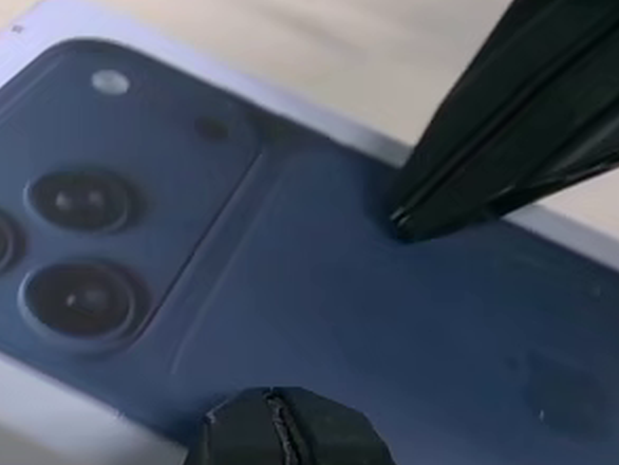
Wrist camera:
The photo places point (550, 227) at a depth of 15cm.
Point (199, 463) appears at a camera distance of 7cm.
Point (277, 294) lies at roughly 12cm from the camera.
